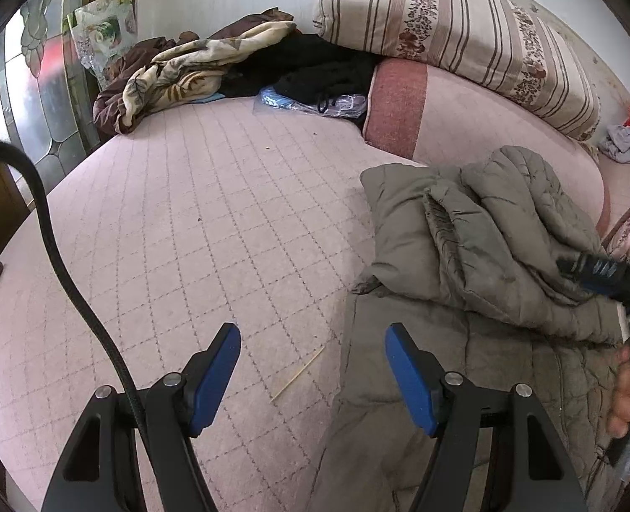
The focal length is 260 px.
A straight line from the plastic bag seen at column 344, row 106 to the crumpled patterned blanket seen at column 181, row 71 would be 363 millimetres long.
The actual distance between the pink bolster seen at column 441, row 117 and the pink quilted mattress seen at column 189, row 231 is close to 458 millimetres.
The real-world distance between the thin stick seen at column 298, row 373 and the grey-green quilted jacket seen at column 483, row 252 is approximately 162 millimetres.
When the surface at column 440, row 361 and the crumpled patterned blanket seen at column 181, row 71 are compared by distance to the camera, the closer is the surface at column 440, row 361.
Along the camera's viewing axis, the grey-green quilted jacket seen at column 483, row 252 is 163 millimetres out.
